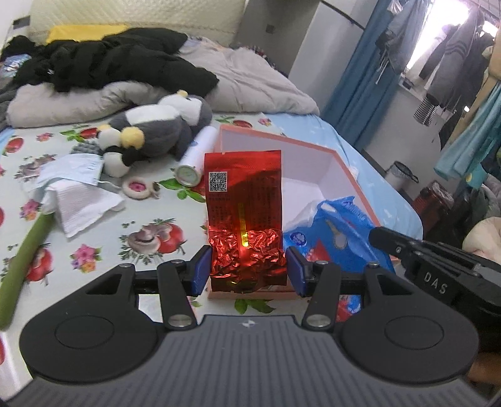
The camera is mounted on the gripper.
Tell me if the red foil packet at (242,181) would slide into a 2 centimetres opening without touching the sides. nope
